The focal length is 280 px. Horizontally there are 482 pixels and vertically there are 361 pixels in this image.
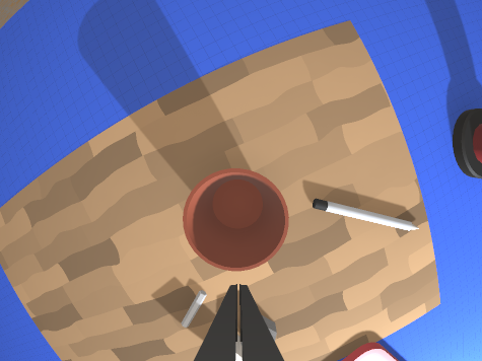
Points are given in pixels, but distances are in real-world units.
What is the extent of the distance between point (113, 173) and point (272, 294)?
223 millimetres

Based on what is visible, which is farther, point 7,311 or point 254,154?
point 7,311

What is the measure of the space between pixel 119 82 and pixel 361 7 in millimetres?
287

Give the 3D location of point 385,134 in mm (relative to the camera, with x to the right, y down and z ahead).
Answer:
(157, -52, 271)

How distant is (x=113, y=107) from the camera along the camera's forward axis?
0.888 feet

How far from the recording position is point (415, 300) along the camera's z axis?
0.956 ft

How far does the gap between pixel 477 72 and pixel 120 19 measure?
1.513ft

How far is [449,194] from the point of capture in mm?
277

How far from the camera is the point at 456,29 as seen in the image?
25.4 cm

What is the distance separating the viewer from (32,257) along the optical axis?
0.291m

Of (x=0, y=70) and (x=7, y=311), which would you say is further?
(x=7, y=311)

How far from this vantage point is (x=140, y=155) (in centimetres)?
27.6

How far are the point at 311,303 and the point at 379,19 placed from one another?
0.344 meters

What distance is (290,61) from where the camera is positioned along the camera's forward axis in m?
0.264

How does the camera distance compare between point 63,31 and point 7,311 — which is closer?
point 63,31

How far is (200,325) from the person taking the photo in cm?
29.6

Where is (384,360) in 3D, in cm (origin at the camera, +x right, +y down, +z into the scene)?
(20.9, 25.6, 29.9)
